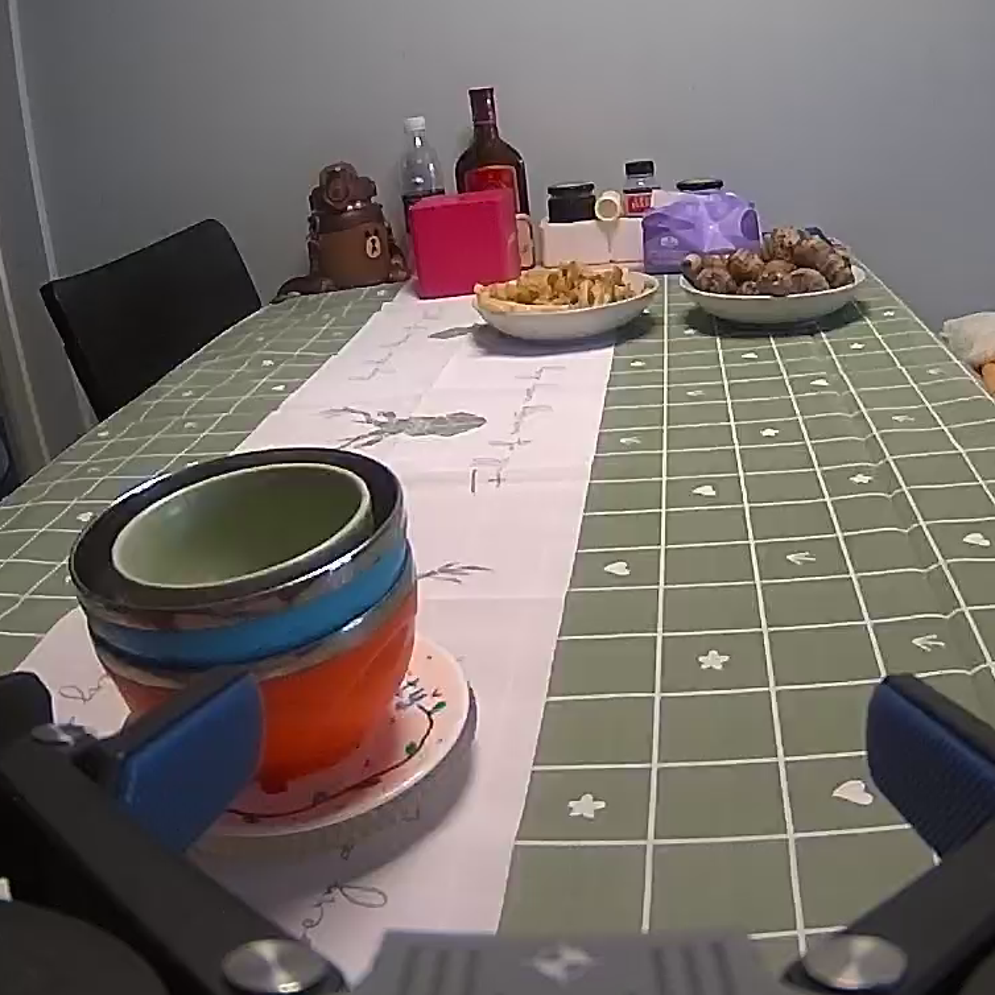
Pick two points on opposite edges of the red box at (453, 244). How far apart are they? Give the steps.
True span ~ 12.8 cm
Opposite edges: (412, 249), (516, 237)
Span in pixels = sqrt((516 - 412)**2 + (249 - 237)**2) = 105 px
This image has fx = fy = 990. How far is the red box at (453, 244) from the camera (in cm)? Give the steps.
Distance from the camera = focal length * true span / span in pixels = 990 * 12.8 / 105 = 120.7 cm
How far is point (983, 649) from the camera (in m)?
0.412
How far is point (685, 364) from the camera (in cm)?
85.6
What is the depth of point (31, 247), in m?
1.471
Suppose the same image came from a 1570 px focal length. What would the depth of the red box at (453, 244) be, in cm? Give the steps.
Distance from the camera = focal length * true span / span in pixels = 1570 * 12.8 / 105 = 191.4 cm
